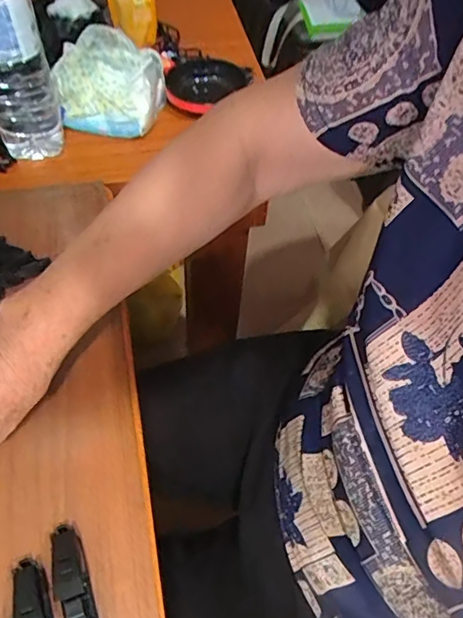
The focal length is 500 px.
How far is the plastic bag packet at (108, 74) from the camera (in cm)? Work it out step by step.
Endpoints: (107, 25), (107, 137)
True span ≈ 12.6 cm
Apparent span = 137 − 25 = 112 px
Depth = focal length × true span ÷ apparent span = 500 × 12.6 ÷ 112 = 56.2 cm
